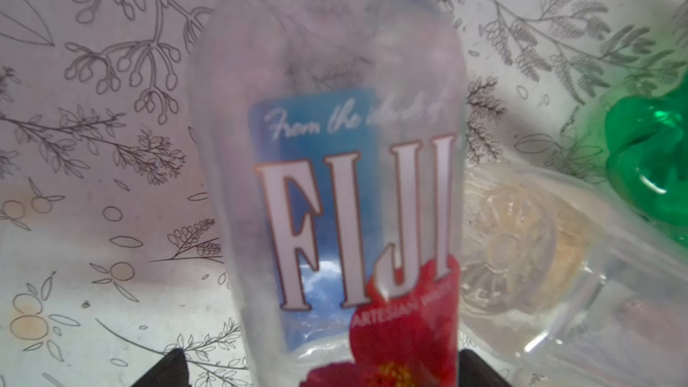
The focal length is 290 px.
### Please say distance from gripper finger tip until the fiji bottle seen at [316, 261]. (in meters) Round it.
approx 0.05m

